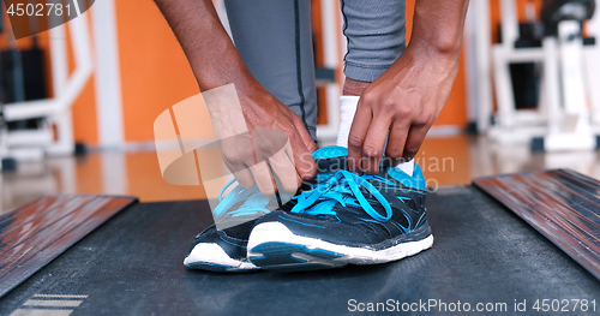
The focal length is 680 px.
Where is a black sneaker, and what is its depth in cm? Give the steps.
Location: (346, 221)
Edge pixels: (250, 248), (423, 202)
Apparent span = sqrt((423 - 250)**2 + (248 - 202)**2) = 179 px
Real span ~ 23.7 cm
Distance = focal length * real span / apparent span = 680 * 23.7 / 179 = 90.0 cm
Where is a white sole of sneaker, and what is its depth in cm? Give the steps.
Location: (317, 251)
Edge pixels: (250, 246), (430, 246)
Apparent span = 430 - 250 = 180 px
Real span ~ 21.8 cm
Distance = focal length * real span / apparent span = 680 * 21.8 / 180 = 82.4 cm
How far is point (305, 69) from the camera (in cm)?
113.4
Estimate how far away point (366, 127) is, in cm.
90.1
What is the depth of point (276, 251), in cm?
82.1
